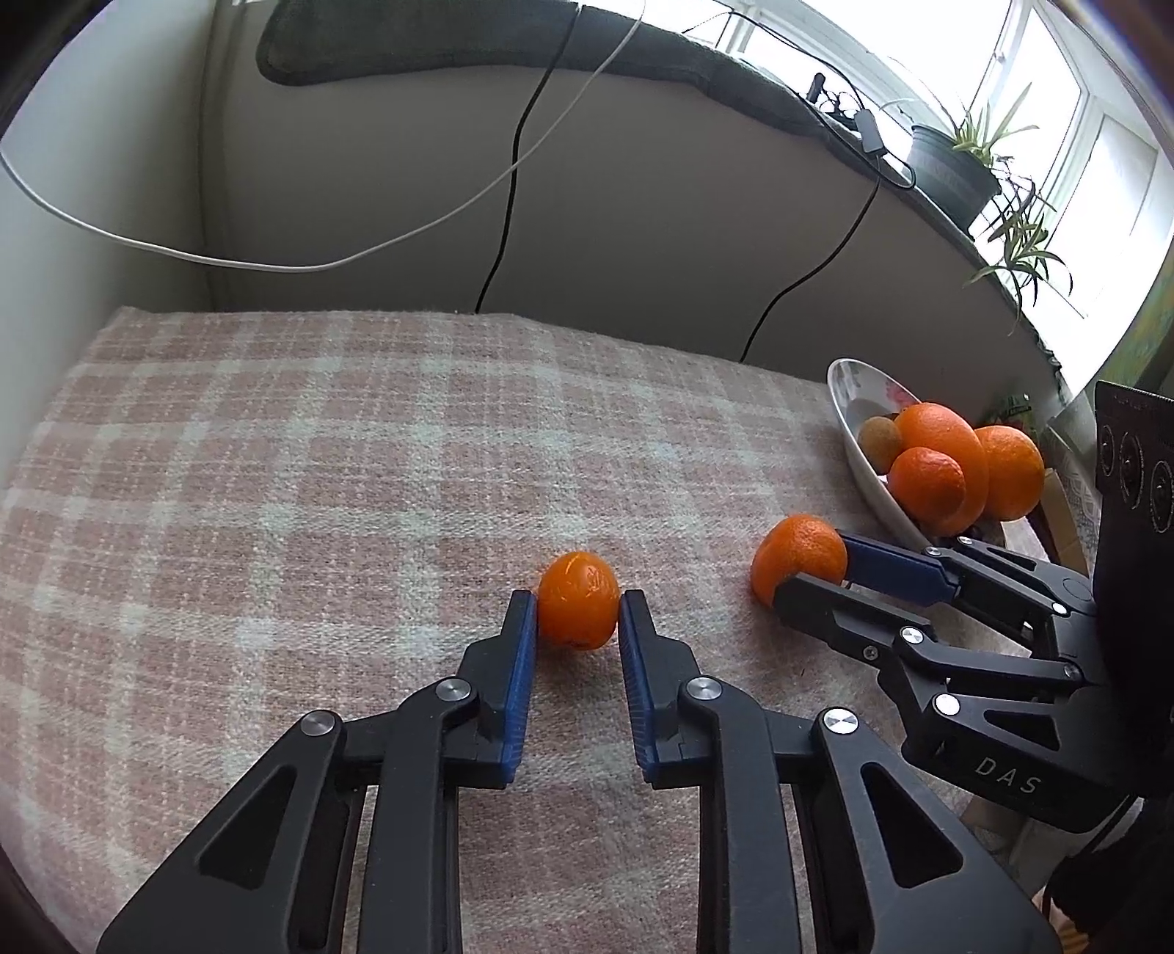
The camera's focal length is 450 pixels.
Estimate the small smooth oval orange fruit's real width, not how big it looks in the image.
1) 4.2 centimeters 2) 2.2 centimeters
2) 2.2 centimeters
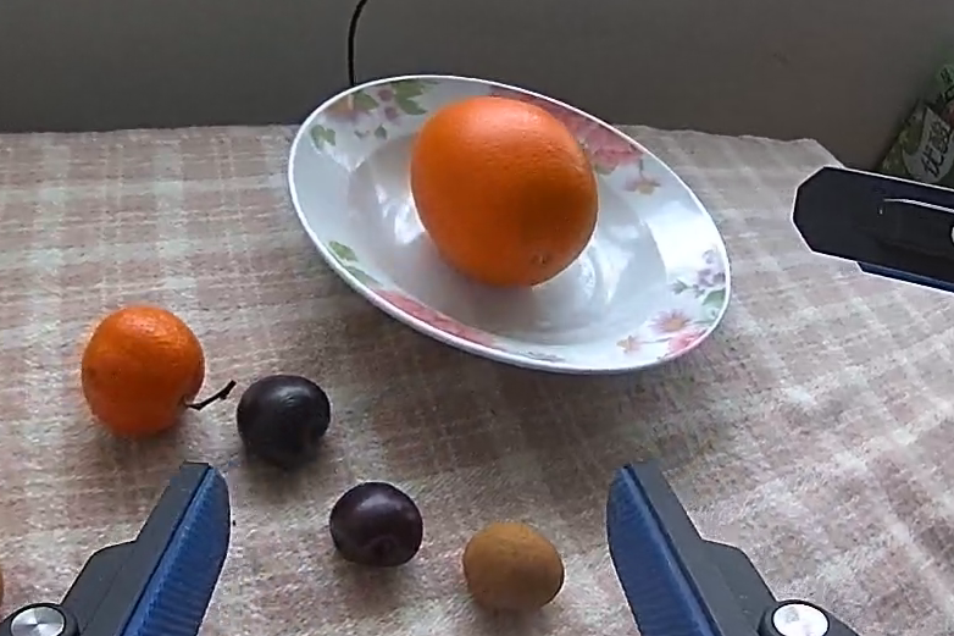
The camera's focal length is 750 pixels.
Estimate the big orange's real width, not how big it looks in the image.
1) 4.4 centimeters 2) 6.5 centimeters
2) 6.5 centimeters
